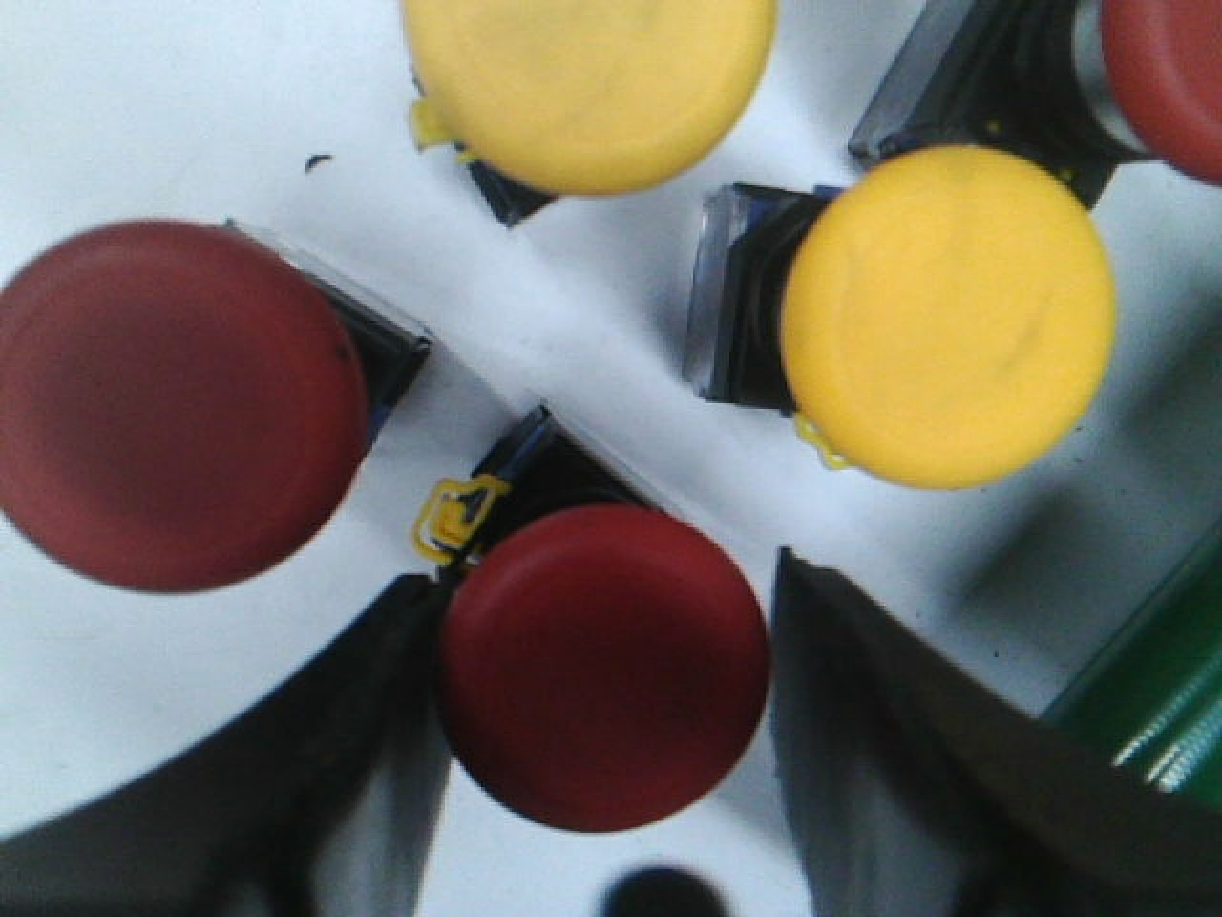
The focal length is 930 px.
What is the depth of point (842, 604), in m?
0.107
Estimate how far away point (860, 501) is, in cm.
18.7
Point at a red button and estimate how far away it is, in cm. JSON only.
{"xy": [184, 390], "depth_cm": 9.3}
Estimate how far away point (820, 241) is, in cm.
10.4
